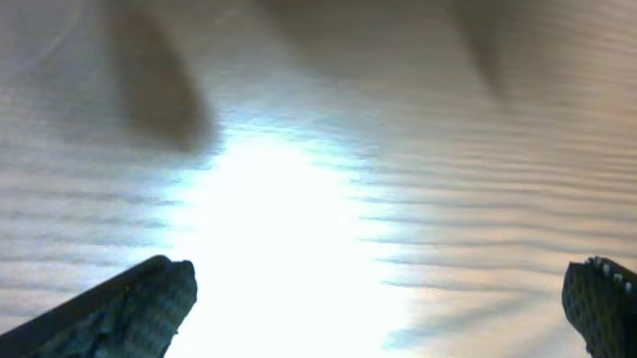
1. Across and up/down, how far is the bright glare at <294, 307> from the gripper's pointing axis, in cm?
The alignment correction needed for the bright glare at <294, 307> in the gripper's own frame is 2.9 cm to the left and 4.6 cm down.
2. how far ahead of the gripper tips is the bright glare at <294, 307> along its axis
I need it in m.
Along the gripper's pointing direction, the bright glare at <294, 307> lies ahead of the fingertips by 0.033 m.
